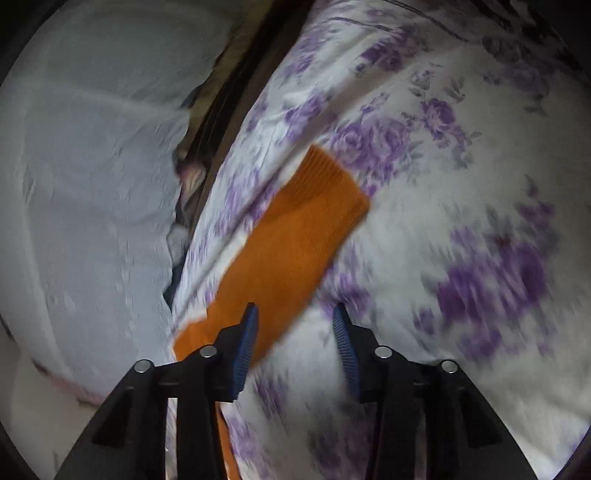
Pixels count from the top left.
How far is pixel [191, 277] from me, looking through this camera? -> 25.3cm.
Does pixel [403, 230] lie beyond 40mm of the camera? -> Yep.
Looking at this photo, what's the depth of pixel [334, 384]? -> 8.3cm.
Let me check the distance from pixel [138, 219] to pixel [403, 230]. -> 59.2cm.
